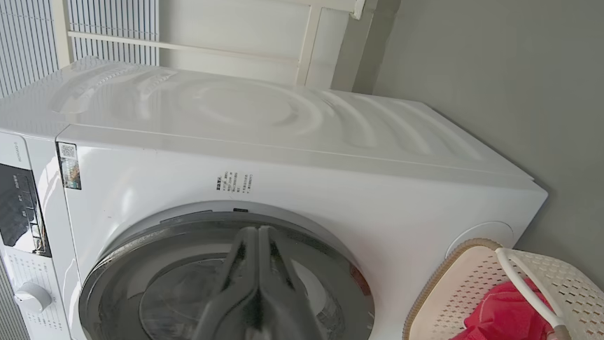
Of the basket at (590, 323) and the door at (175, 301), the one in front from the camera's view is the basket.
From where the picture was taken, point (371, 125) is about 0.63 m away.
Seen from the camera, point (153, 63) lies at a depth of 1.17 m.
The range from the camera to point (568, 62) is 0.54 m.
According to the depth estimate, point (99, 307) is 0.48 m from the camera.
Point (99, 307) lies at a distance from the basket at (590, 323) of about 0.61 m.
